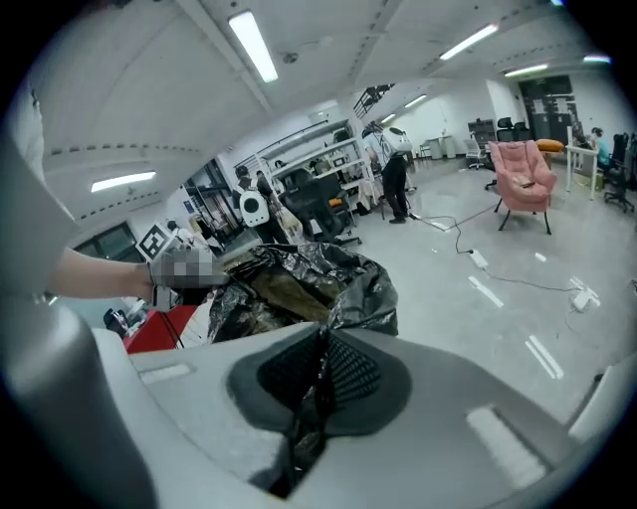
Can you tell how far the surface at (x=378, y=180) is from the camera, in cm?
Somewhere near 206.6 cm.
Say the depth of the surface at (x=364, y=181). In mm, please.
Looks like 2396 mm.
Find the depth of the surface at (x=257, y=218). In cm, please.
Approximately 175.9 cm.
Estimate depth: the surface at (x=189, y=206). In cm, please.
I'd say 386.9 cm.
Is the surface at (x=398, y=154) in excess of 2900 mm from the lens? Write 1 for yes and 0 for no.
0
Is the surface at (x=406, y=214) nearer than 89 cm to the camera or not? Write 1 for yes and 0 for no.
0
